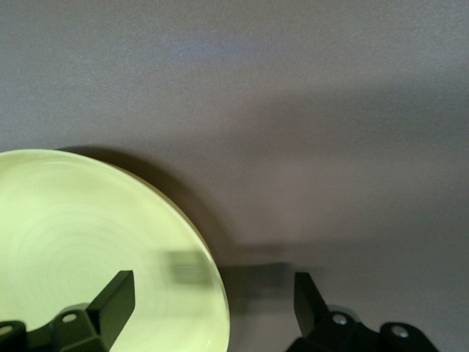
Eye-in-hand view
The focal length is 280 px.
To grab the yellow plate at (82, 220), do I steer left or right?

It's left for the yellow plate.

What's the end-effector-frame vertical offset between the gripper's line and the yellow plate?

0.035 m up relative to the gripper axis.

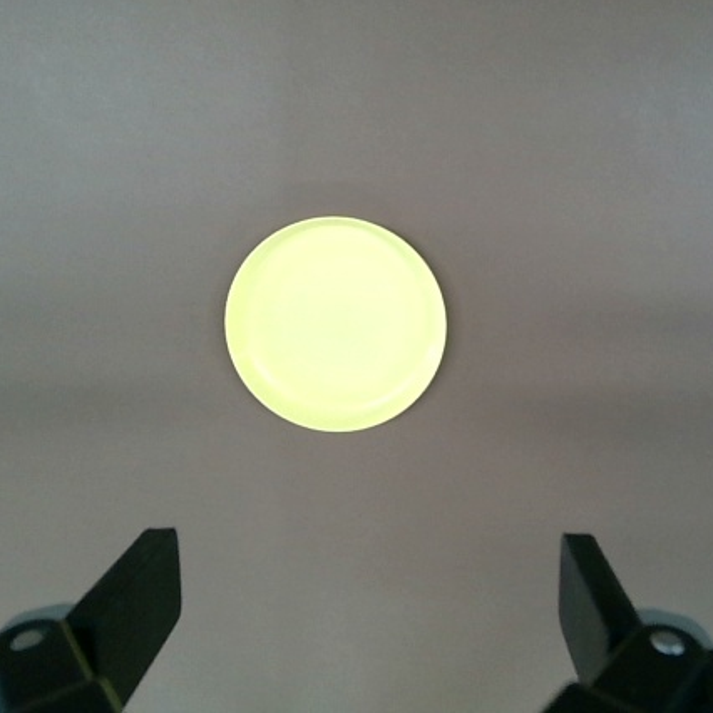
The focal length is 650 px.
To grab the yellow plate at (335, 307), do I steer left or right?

It's left for the yellow plate.

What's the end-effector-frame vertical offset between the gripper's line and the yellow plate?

0.020 m up relative to the gripper axis.

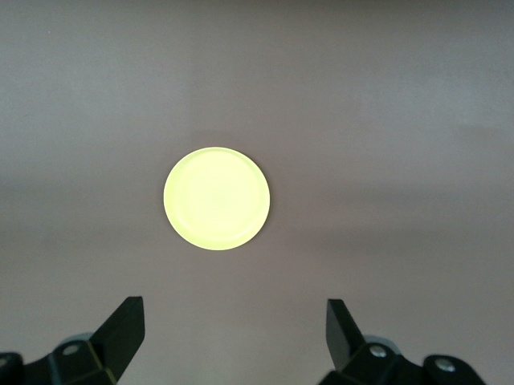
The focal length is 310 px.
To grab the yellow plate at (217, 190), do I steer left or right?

It's left for the yellow plate.

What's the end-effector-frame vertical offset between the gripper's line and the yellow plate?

0.020 m up relative to the gripper axis.

